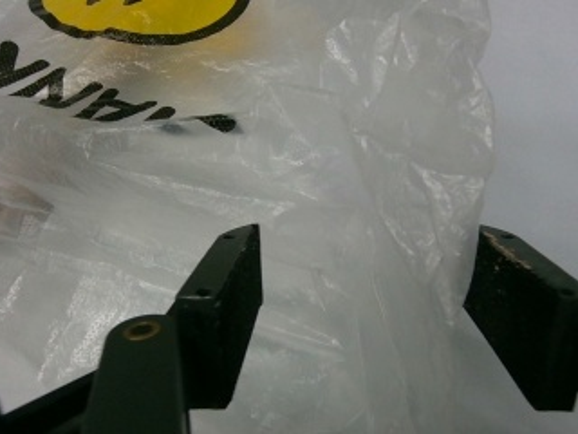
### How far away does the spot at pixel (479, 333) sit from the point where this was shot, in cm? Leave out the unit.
9.8

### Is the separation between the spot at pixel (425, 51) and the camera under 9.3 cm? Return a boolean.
false

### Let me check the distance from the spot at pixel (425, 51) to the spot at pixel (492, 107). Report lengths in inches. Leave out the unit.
1.6

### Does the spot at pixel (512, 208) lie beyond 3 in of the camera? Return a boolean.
true

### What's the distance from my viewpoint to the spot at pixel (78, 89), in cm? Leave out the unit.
20.7

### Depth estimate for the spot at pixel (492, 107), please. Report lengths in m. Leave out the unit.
0.146

